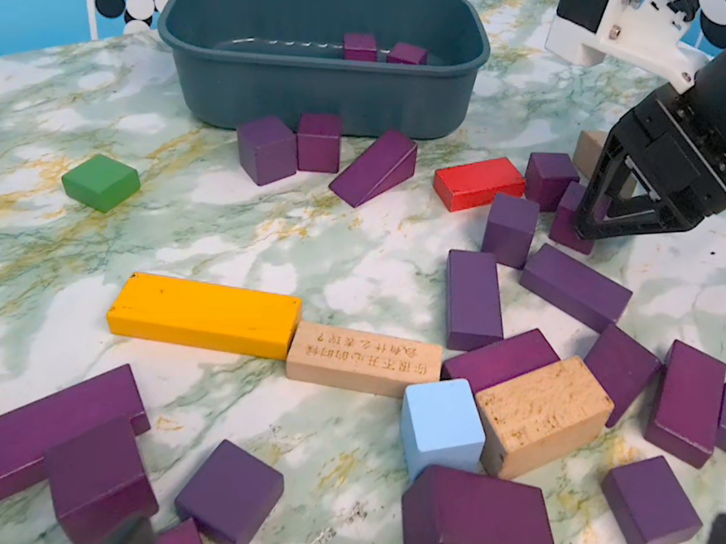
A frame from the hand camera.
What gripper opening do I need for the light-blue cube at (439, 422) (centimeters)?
About 3.4 cm
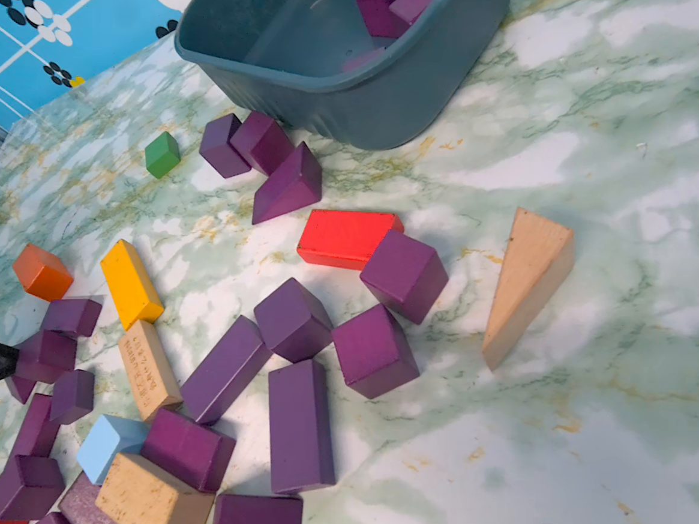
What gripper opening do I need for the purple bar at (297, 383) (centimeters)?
About 3.1 cm
